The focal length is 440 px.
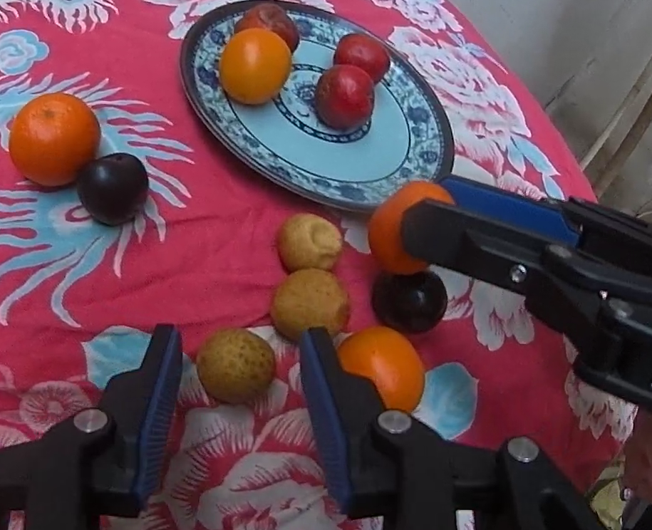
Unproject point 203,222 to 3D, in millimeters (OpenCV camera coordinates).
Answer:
(-46, -16, 158)

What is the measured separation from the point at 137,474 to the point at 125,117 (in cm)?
14.8

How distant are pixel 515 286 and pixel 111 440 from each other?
0.358 feet

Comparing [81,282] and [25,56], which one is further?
[25,56]

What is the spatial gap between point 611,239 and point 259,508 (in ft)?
0.519

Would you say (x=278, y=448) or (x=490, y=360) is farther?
(x=490, y=360)

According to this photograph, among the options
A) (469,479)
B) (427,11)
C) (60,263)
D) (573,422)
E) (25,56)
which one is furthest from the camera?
(427,11)

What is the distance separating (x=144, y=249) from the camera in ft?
0.474

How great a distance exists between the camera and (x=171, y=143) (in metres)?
0.168

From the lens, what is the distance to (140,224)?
0.146m

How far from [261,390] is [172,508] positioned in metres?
0.047

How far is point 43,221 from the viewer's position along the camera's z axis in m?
0.129

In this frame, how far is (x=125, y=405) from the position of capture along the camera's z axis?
0.261ft

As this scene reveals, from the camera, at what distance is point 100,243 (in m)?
0.137

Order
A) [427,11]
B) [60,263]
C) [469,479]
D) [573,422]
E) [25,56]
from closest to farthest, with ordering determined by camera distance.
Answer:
[469,479], [60,263], [25,56], [573,422], [427,11]

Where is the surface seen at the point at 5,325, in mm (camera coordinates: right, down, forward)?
(-100, 22, 110)

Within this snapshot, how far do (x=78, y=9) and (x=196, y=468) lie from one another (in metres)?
0.230

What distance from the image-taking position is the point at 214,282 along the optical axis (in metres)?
0.151

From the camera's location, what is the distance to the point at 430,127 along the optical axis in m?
0.234

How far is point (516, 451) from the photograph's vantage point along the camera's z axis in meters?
0.074

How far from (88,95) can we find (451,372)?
0.198 meters

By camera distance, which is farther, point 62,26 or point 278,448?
point 62,26

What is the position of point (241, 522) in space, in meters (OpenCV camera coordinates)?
(-0.022, 0.082, 0.119)
